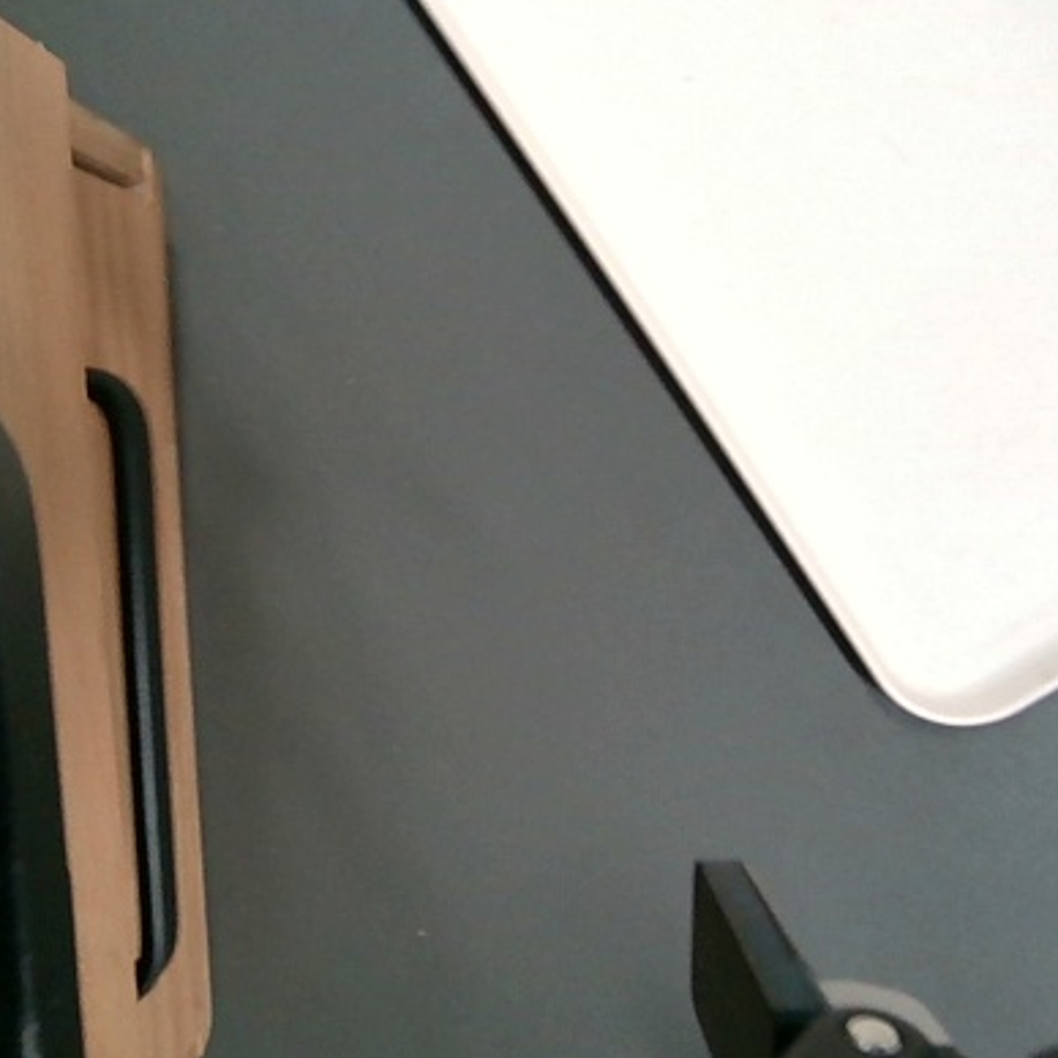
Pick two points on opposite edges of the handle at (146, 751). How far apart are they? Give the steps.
Actual size ≈ 15.3 cm
Opposite edges: (116, 378), (164, 965)
Size in the image = √((164 - 116)² + (965 - 378)²) = 589 px
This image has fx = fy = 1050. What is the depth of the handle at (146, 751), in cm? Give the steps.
Depth = focal length · actual size / size in the image = 1050 · 15.3 / 589 = 27.3 cm
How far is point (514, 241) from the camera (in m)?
0.37
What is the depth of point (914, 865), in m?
0.39
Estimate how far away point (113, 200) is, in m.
0.34
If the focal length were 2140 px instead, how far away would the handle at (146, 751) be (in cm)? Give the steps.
Depth = focal length · actual size / size in the image = 2140 · 15.3 / 589 = 55.6 cm
